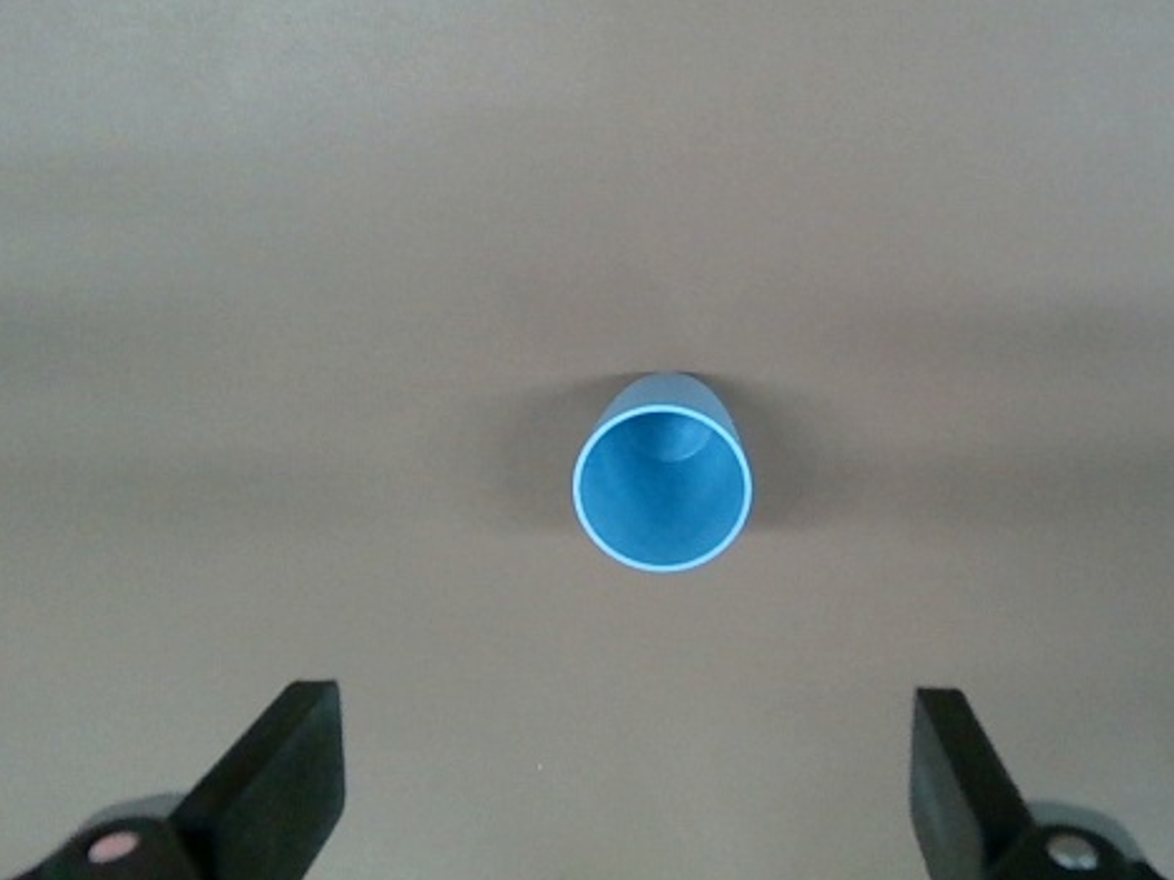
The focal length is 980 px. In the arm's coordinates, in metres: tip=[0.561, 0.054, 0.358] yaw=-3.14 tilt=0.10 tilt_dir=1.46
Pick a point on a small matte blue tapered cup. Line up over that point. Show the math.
Small matte blue tapered cup: at (662, 491)
Spot straight below the gripper: (680, 326)
Offset right in the picture ≈ -0.010 m
Offset up in the picture ≈ -0.080 m
Picture right, in the arm's axes = (cos(yaw), sin(yaw)) = (cos(-3.14), sin(-3.14)) = (-1.000, -0.002)
Picture up, in the arm's axes = (-sin(yaw), cos(yaw)) = (0.002, -1.000)
Move = offset right × picture right + offset up × picture up = -0.010 × (-1.000, -0.002) + (-0.080) × (0.002, -1.000) = (0.010, 0.080) m
New position = tip + move = (0.561, 0.054) + (0.010, 0.080) = (0.571, 0.134) m
Distance to move = √(0.010² + 0.080²) = 0.081 m
Already lined up (within 0.02 m)? 0.081 ≥ 0.02, so no
